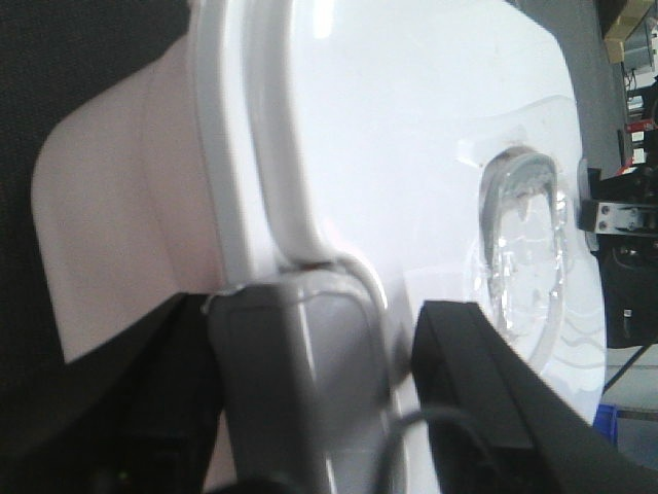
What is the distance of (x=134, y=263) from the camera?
13.4 centimetres

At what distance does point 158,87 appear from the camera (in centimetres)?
11.6

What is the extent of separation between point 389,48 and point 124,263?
8.9 cm

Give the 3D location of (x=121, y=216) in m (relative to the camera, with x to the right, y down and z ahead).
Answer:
(-0.051, -0.002, 0.133)

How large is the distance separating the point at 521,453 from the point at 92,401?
59 millimetres

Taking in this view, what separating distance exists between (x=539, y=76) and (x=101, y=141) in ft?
0.600

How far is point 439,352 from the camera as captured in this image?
9.1 centimetres

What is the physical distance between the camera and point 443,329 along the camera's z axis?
9.7 centimetres

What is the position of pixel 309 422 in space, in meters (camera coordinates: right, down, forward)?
(-0.001, 0.036, 0.092)

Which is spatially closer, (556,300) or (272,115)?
(272,115)

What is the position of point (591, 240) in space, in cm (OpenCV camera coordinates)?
(16.1, 1.0, 30.0)

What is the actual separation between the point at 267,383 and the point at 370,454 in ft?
0.097

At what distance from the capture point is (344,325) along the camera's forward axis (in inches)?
3.86

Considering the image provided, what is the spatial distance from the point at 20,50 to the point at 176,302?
162mm

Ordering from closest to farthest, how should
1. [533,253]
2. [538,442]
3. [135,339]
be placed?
[538,442], [135,339], [533,253]

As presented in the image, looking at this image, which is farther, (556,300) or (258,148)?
(556,300)

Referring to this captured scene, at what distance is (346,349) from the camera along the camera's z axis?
9.8 cm

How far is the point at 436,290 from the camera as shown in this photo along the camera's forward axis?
139 millimetres

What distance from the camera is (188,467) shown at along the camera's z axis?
81mm

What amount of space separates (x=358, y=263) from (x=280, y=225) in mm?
20

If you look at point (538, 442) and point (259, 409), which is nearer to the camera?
point (538, 442)

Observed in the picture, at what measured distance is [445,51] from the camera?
15.2 centimetres

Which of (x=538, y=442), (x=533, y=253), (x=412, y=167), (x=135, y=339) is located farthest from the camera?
(x=533, y=253)
